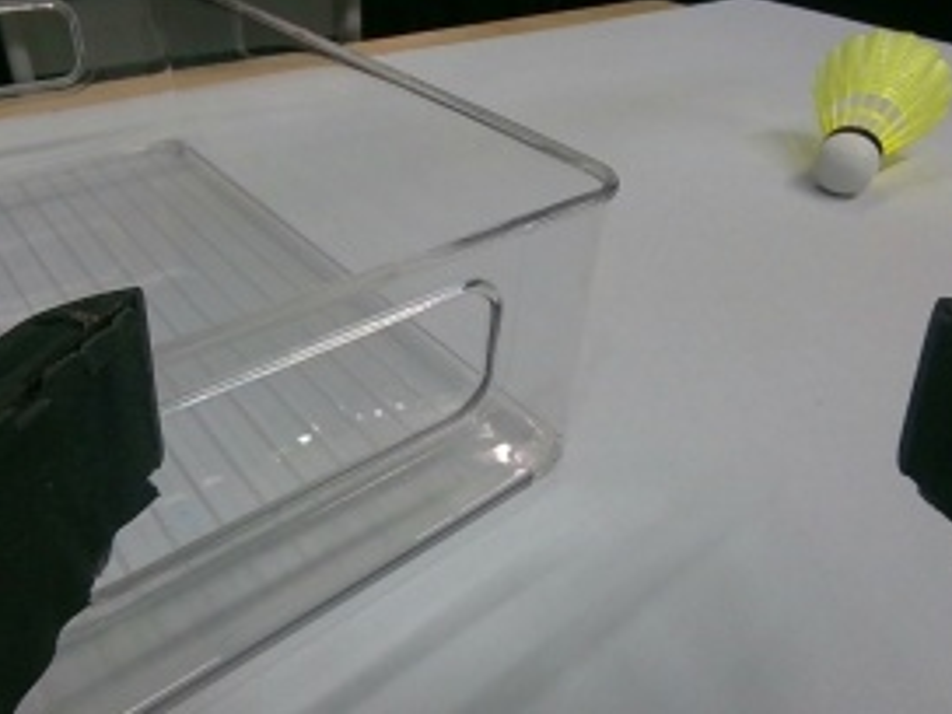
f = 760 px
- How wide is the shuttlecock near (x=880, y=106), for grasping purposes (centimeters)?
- I'd say 5.7 centimeters.
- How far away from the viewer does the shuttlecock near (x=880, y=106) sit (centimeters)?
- Roughly 34.4 centimeters.
